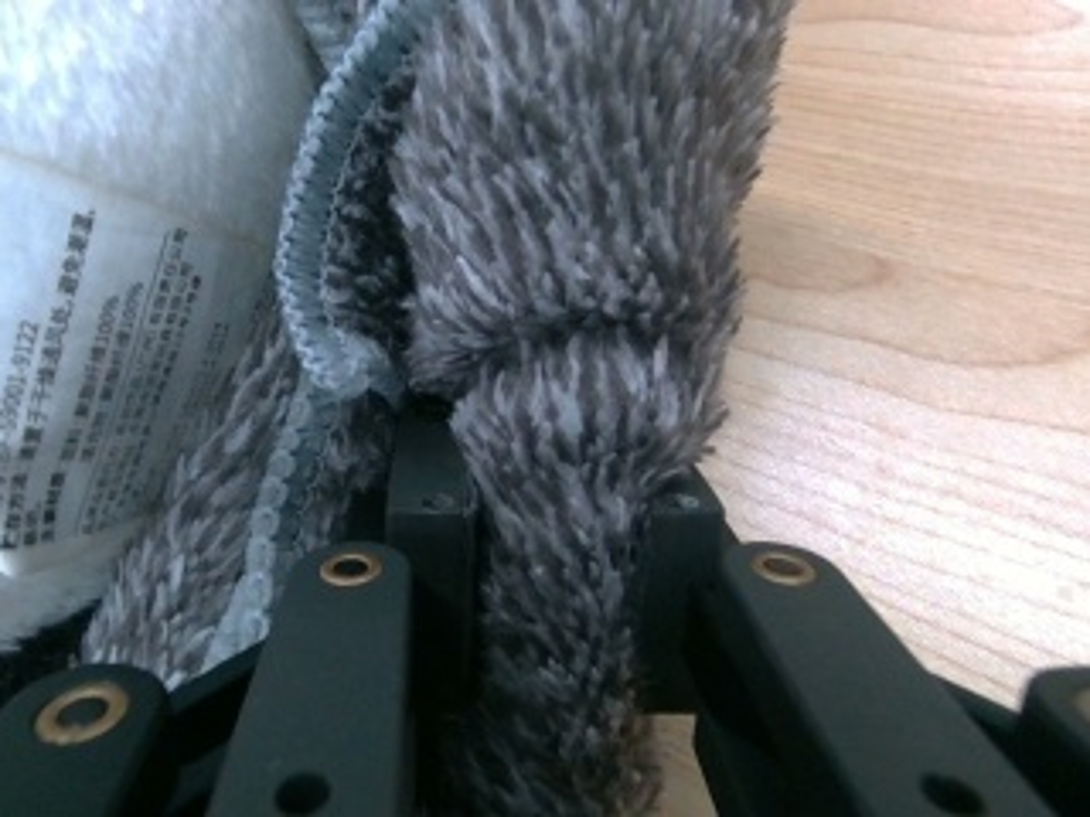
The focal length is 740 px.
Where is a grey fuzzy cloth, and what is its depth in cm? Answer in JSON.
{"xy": [529, 161], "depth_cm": 7.6}
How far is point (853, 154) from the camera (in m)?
0.14
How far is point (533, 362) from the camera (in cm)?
7.8
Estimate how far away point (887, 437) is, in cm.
12.4
